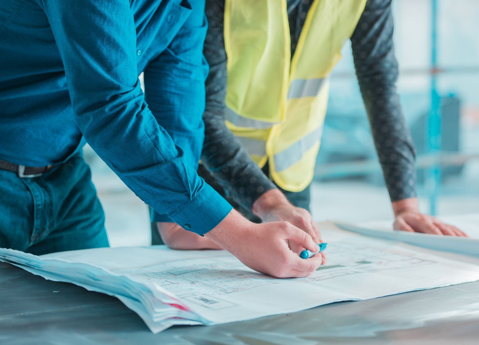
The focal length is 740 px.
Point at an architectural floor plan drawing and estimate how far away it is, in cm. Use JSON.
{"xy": [245, 277], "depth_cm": 125.3}
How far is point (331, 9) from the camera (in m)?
1.78
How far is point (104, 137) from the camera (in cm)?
118.3
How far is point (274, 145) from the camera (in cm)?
187.8
